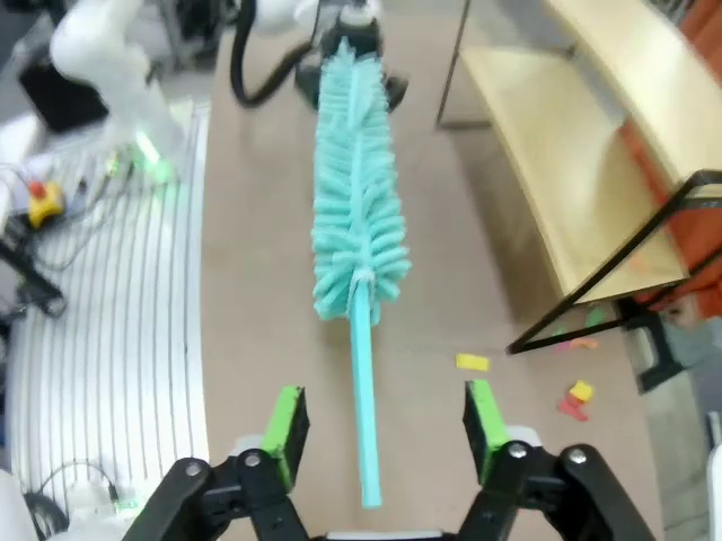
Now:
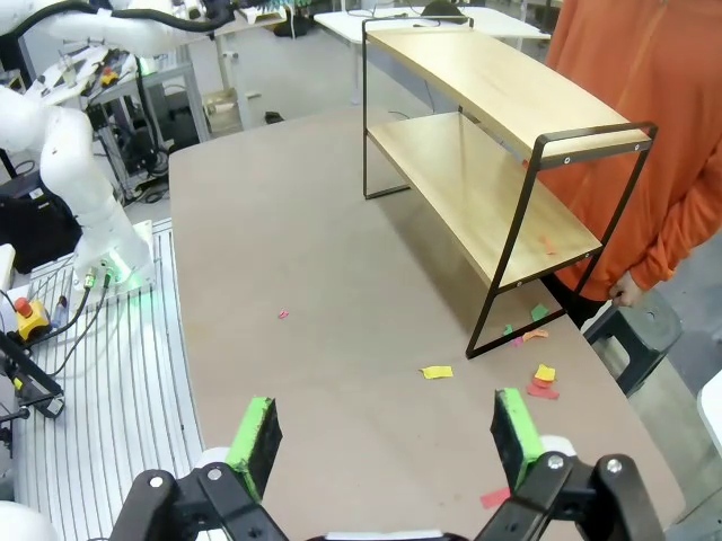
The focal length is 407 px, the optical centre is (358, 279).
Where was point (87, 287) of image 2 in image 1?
[107, 175]
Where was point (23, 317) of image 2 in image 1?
[36, 200]
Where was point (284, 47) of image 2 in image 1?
out of view
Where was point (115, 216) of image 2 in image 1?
[146, 98]
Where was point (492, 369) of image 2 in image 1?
[531, 373]
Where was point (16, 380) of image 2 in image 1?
[21, 269]
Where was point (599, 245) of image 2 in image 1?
[686, 276]
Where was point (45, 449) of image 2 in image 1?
[42, 347]
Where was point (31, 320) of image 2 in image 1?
[44, 205]
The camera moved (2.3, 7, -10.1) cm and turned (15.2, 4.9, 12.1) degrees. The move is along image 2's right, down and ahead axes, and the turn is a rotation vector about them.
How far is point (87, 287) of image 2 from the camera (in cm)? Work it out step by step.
In image 1: (107, 175)
Lens distortion: too large to triangulate
Estimated depth ≈ 77.9 cm
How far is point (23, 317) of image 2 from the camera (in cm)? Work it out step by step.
In image 1: (36, 200)
Lens distortion: too large to triangulate
Estimated depth ≈ 72.0 cm
